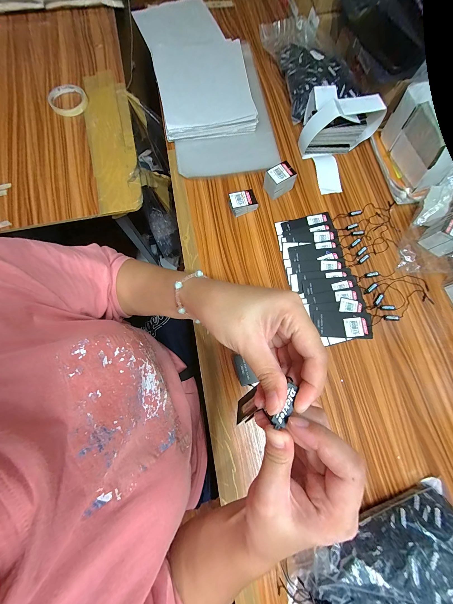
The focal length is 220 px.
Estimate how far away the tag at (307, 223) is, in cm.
47.3
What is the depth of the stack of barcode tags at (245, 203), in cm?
46.8
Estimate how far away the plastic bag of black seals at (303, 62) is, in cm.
53.8
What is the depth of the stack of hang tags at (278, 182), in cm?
46.7
